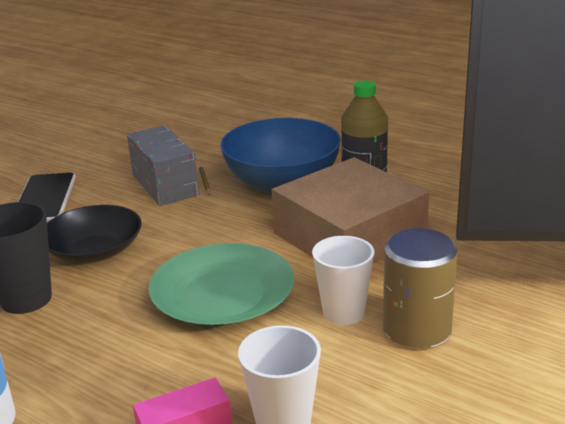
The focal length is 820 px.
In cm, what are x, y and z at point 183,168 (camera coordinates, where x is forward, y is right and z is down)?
(116.0, -14.1, -6.2)

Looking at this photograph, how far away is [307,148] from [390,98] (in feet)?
1.03

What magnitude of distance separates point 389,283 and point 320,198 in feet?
0.70

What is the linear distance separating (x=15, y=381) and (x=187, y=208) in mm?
389

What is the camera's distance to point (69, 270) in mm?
1028

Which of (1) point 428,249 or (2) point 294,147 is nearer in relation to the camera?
(1) point 428,249

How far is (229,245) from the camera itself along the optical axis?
1.02 metres

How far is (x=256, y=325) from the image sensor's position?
91.0 cm

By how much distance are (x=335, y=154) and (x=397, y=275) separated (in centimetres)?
36.6

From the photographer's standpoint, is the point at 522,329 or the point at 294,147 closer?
the point at 522,329

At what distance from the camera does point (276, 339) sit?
0.77 metres

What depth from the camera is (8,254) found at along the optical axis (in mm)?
899

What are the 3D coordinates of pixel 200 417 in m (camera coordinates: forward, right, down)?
(0.752, -0.076, 0.190)

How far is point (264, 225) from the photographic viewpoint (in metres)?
1.11

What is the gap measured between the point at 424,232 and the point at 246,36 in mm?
1136

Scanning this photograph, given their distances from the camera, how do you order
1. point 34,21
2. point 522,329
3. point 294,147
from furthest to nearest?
point 34,21 → point 294,147 → point 522,329

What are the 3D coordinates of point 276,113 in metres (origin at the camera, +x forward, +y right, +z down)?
(1.459, -0.011, -0.176)

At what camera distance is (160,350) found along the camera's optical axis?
877 millimetres

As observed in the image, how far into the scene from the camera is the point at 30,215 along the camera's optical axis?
3.151ft

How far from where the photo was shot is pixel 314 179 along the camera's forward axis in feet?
3.51

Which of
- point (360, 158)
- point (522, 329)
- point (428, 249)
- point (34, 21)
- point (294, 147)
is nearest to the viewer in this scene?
point (428, 249)

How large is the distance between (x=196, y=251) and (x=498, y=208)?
384 millimetres
